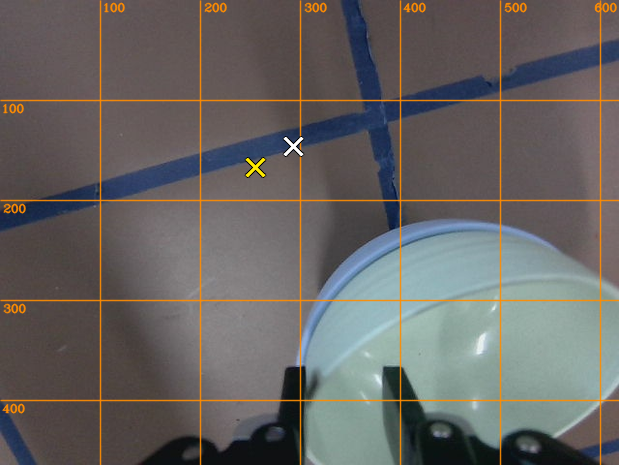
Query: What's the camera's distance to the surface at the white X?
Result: Roughly 21.9cm.
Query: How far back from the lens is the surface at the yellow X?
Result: 22.0cm, roughly.
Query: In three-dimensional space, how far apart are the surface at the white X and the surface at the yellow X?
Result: roughly 2.1cm
